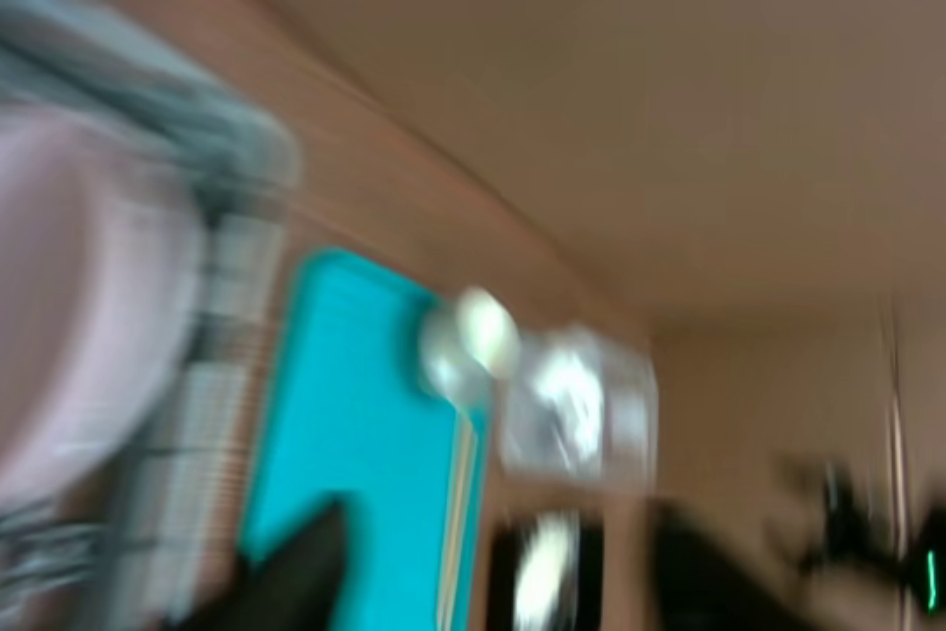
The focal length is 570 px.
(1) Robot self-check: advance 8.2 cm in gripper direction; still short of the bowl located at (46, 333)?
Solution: Yes
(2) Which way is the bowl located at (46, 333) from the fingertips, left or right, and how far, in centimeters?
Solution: Left 19.6 cm
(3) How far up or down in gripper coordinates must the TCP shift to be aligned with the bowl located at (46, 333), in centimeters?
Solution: Down 4.1 cm
